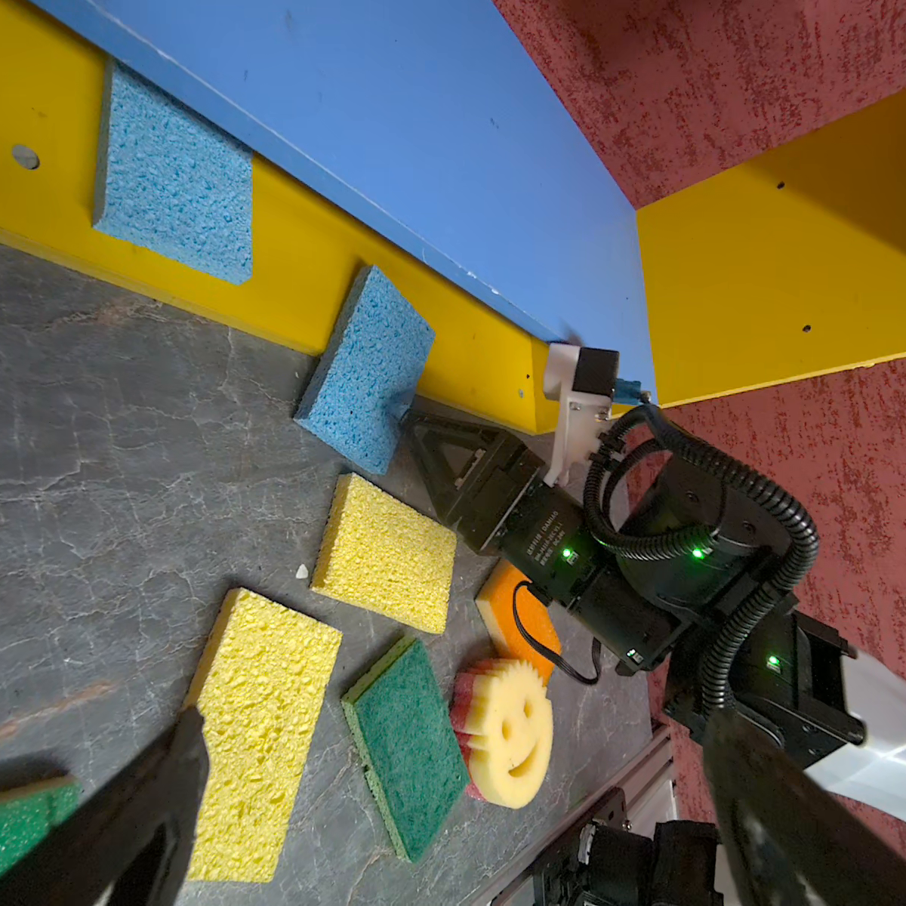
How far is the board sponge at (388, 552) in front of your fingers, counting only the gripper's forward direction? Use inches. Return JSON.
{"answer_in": 9.2}

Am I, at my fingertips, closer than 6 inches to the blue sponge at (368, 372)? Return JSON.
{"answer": false}

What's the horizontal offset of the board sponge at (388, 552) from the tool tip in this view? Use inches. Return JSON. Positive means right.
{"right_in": -1.7}

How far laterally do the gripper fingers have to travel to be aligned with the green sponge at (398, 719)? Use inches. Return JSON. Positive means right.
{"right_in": -1.4}

